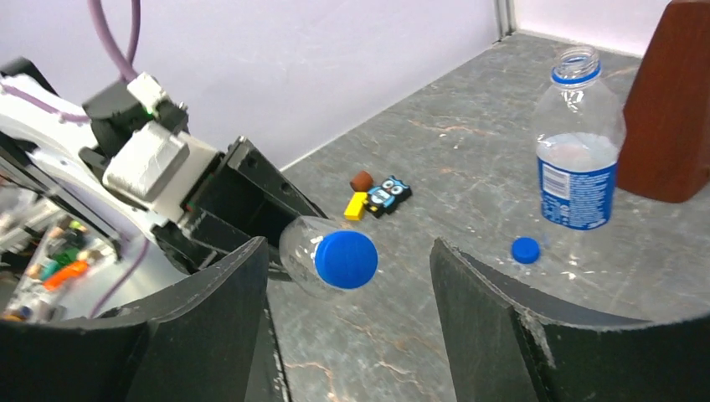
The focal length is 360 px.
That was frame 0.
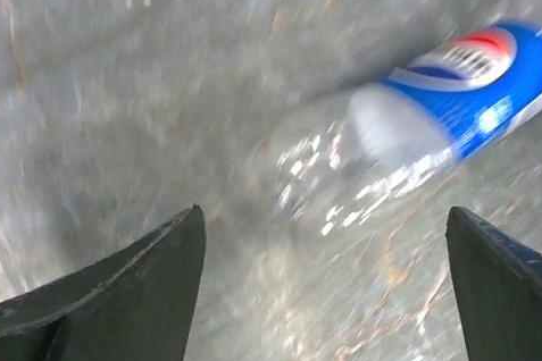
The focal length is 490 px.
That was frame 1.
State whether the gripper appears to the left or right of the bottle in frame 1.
left
